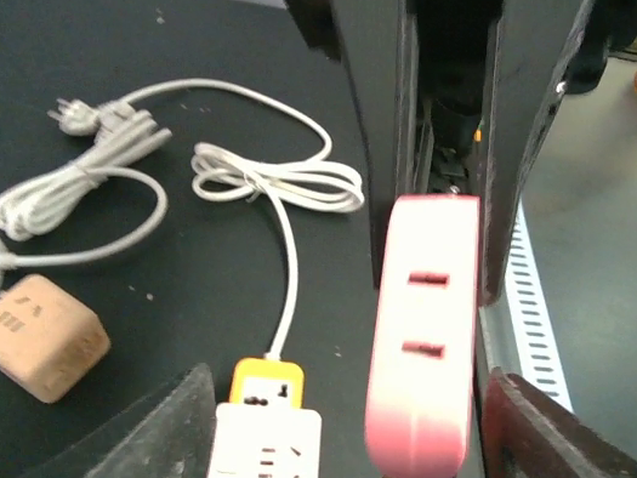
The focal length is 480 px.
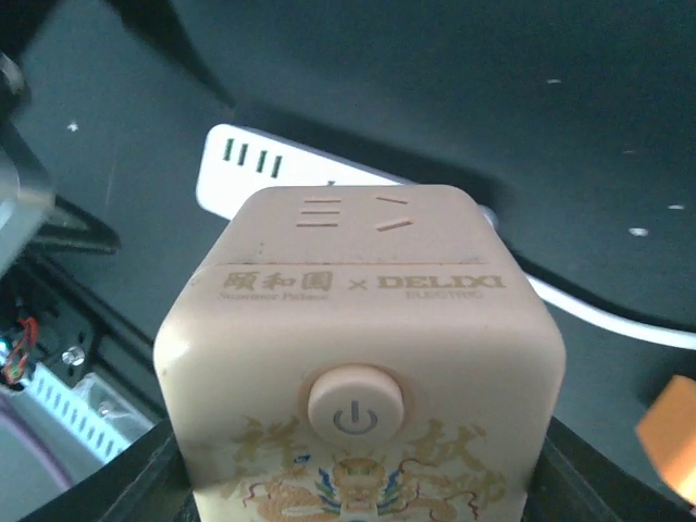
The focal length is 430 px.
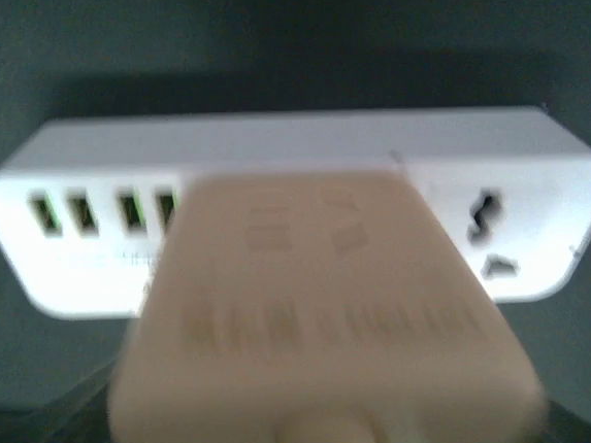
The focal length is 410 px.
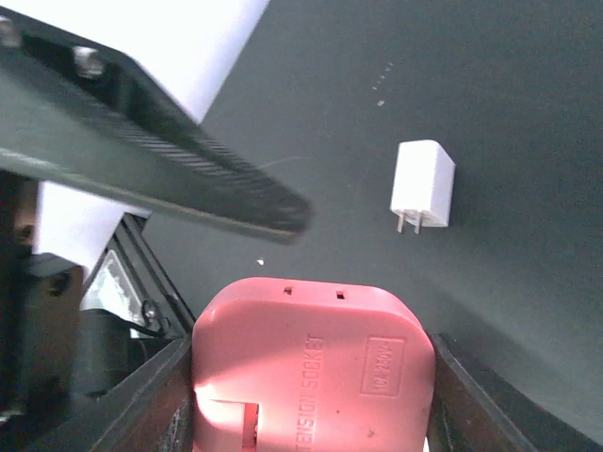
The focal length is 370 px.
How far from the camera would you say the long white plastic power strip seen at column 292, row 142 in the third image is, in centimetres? About 9.9 cm
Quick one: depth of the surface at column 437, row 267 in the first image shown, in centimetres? About 8.6 cm
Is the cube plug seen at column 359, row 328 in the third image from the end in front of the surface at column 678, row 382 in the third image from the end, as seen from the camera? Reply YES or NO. YES
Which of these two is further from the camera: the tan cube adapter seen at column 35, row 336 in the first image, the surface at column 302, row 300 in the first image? The surface at column 302, row 300 in the first image
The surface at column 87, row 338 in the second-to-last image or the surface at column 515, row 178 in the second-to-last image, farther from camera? The surface at column 87, row 338 in the second-to-last image
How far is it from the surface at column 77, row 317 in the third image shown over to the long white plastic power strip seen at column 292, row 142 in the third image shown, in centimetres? About 12.8 cm
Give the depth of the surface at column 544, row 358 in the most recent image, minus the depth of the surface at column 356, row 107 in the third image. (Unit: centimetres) 10.6 cm
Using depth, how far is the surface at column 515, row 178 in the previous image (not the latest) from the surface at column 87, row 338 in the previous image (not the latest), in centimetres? About 17.5 cm
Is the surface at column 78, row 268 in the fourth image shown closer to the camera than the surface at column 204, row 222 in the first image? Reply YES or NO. YES
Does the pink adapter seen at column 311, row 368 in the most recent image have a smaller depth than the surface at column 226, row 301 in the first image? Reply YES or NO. YES
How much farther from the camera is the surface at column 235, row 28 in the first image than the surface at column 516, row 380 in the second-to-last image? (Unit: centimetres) 61.1 cm
